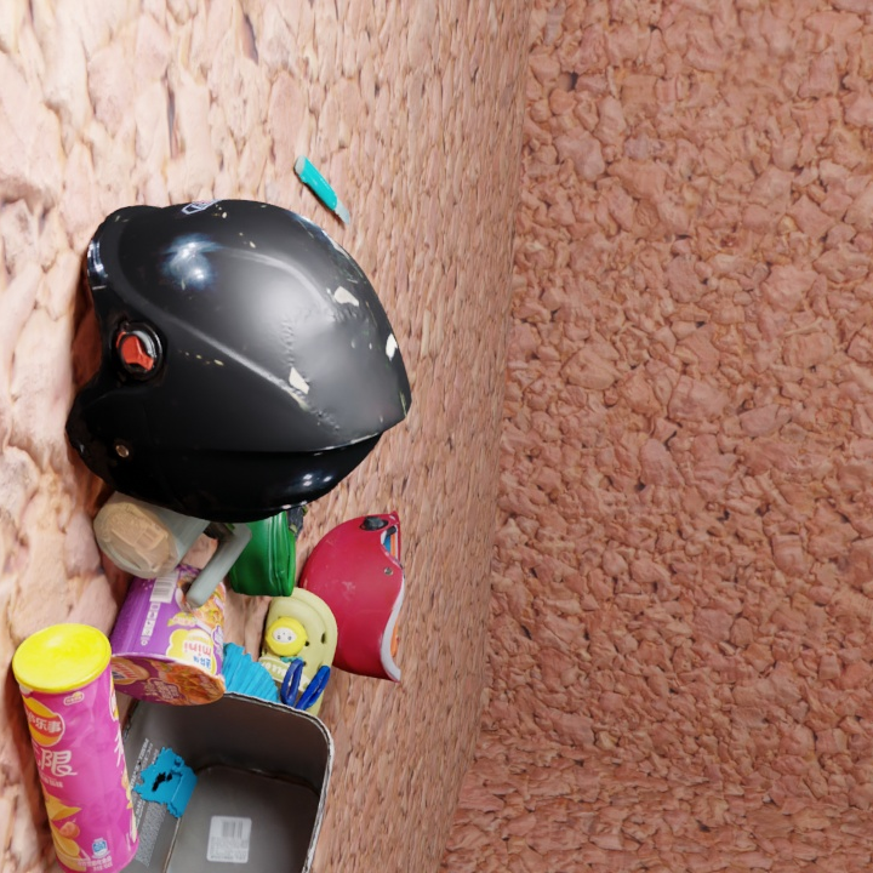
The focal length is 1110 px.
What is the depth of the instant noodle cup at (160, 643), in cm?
97.2
